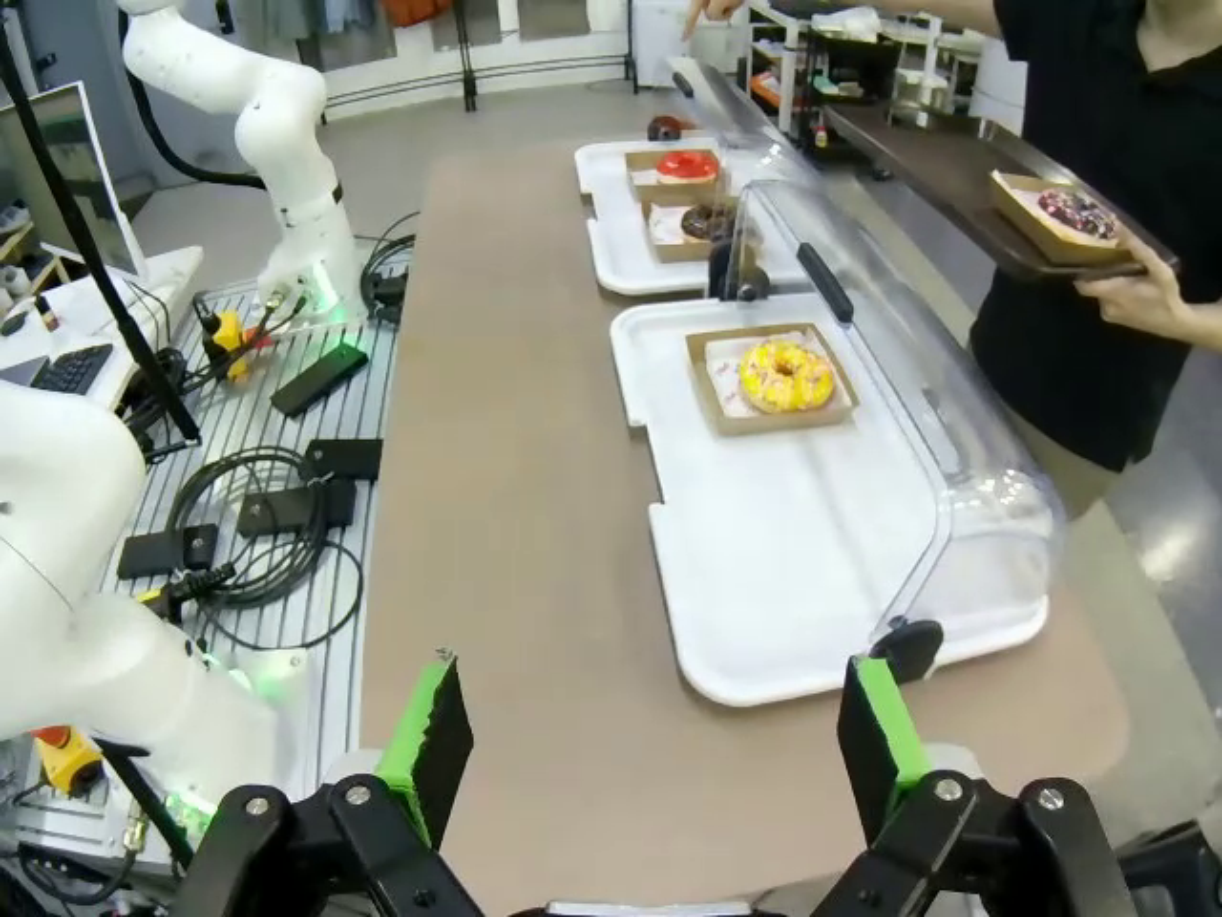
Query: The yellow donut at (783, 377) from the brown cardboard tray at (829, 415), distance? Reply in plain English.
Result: That's roughly 5.8cm.
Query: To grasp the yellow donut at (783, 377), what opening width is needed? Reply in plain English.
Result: 9.3cm, roughly.
